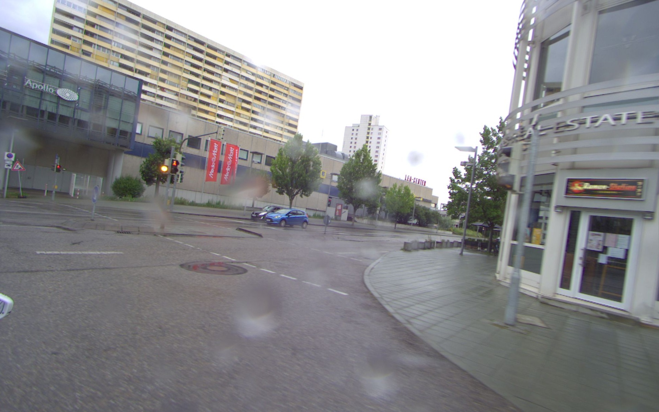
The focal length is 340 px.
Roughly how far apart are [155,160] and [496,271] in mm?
35531

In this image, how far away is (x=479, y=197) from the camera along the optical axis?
24.8 metres

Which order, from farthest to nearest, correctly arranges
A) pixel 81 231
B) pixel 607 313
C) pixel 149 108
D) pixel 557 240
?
pixel 149 108
pixel 81 231
pixel 557 240
pixel 607 313

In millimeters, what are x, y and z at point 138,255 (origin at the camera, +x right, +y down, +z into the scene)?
(-4440, 896, 7807)

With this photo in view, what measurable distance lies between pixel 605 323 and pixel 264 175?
143ft

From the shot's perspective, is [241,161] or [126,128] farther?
[241,161]

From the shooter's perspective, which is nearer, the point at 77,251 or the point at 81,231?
the point at 77,251

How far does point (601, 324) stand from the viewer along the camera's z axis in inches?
268

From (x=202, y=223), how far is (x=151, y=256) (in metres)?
11.9

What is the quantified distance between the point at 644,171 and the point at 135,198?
119ft

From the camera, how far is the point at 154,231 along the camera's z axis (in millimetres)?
12209

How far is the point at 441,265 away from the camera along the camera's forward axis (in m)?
13.3

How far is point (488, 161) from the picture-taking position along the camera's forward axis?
79.0 ft

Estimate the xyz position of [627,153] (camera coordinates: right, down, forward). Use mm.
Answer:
(6416, -1283, 7316)

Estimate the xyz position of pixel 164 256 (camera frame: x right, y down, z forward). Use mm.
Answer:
(-3939, 953, 8014)

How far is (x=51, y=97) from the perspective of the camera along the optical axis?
97.4 ft

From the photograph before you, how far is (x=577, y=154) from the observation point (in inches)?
336

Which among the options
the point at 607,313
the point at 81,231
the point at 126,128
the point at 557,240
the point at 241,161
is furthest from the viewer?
the point at 241,161

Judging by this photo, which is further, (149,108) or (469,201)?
(149,108)

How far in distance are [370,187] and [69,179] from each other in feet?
115

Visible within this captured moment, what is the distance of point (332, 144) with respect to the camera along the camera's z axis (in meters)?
72.8

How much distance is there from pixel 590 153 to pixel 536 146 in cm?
386

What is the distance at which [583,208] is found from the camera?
834 centimetres
